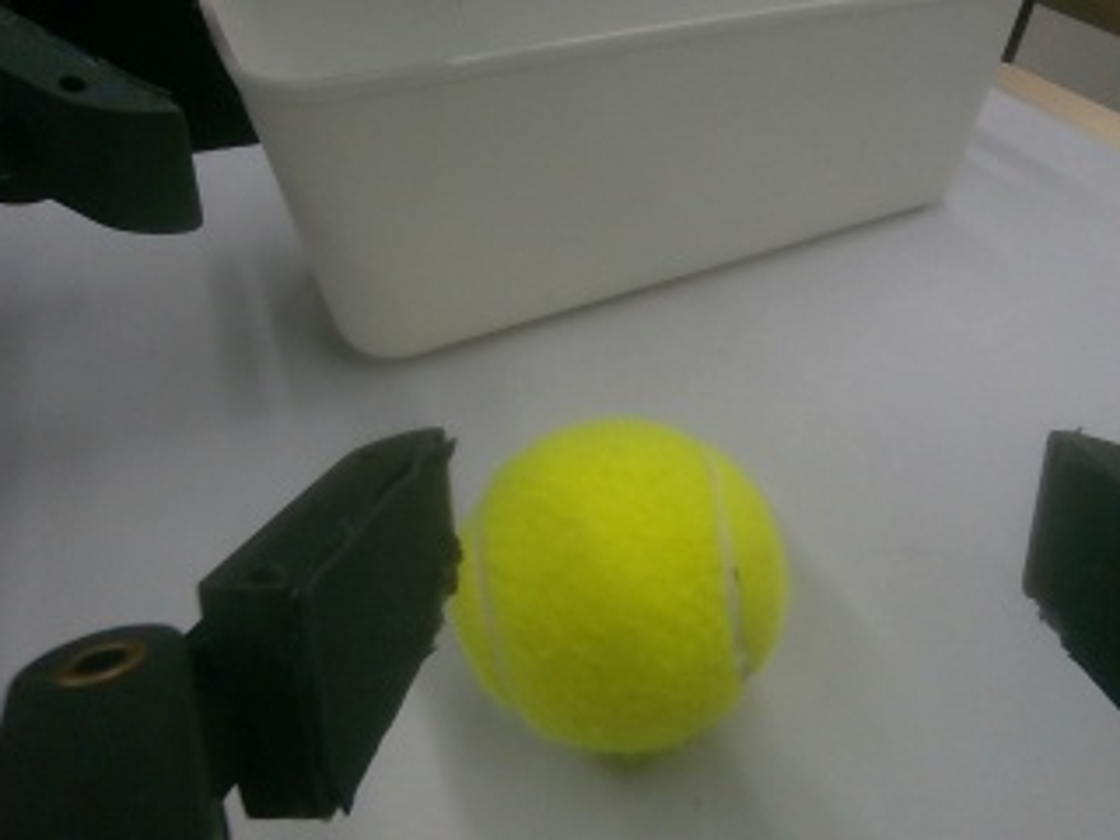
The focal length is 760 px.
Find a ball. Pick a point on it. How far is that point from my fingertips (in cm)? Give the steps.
Where the fingertips would meet: pixel (734, 463), depth ≈ 11.2 cm
Ball: pixel (621, 582), depth ≈ 12.7 cm
Forward = object depth - fingertip depth = 12.7 - 11.2 = 1.5 cm
Right of the fingertips ≈ -1.8 cm
Down from the fingertips ≈ 2.1 cm
Distance = √(forward² + right² + down²) = √(1.5² + (-1.8)² + 2.1²) = 3.1 cm
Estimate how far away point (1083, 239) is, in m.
0.328
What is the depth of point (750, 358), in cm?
26.3
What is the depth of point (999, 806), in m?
0.163
